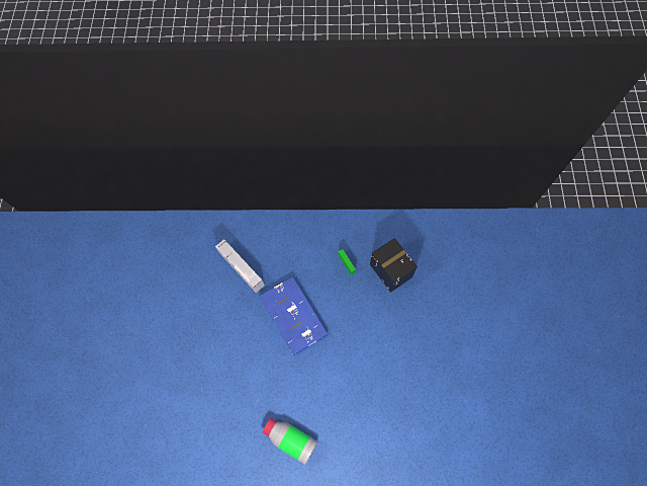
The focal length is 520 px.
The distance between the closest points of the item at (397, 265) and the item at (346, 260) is 3.4 centimetres.
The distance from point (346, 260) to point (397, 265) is 10.9 centimetres.
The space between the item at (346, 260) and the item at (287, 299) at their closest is 10.2 centimetres.
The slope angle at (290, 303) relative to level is 0 deg.
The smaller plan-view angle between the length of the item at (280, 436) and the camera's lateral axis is 30 deg.
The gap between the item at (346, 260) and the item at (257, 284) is 16.1 centimetres.
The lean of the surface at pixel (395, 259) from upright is 90 deg.
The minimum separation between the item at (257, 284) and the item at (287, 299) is 1.3 centimetres.
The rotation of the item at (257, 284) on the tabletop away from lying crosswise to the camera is 47 deg.
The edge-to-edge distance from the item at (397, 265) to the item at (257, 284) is 21.6 centimetres.
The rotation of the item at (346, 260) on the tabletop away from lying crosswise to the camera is 60 deg.
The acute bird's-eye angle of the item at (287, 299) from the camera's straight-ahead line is 28 deg.
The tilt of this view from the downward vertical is 21 deg.
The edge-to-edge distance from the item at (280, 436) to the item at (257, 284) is 24.1 centimetres.
